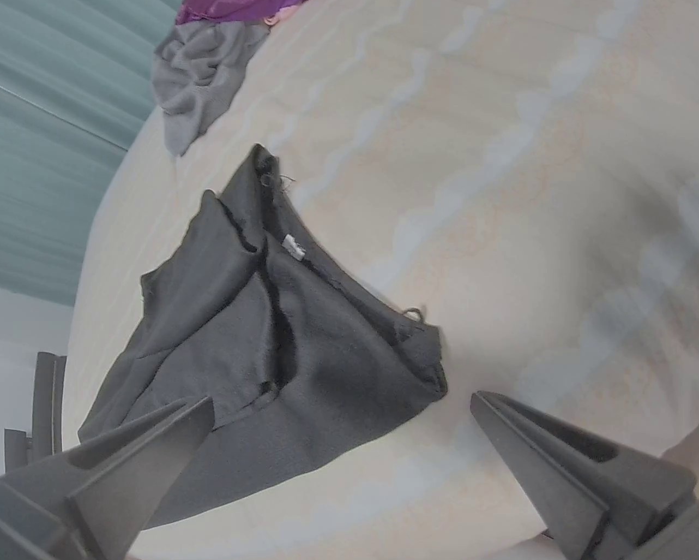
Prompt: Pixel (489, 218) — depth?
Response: Roughly 10.4 centimeters

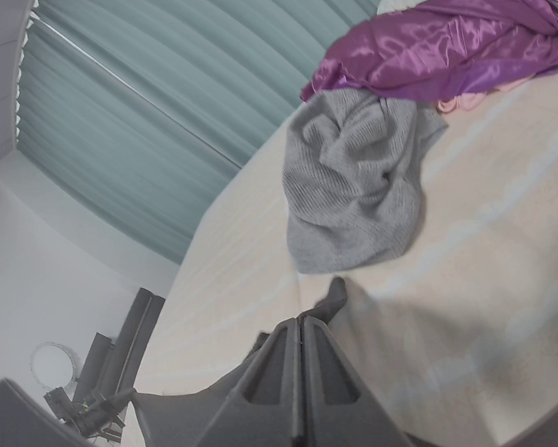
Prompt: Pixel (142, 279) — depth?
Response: Roughly 215.7 centimeters

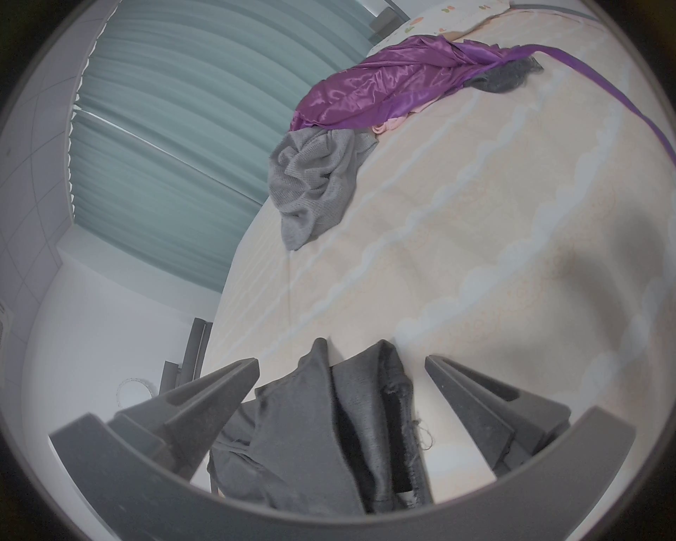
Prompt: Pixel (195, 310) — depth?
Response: Roughly 201.9 centimeters

